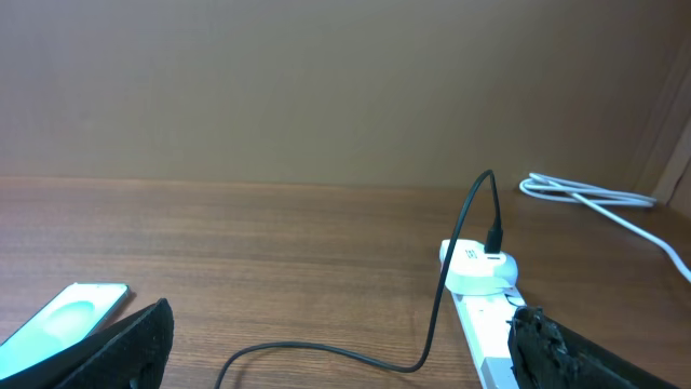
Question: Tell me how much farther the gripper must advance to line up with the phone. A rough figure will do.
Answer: approximately 191 millimetres

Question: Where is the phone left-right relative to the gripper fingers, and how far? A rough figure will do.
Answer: left: 256 millimetres

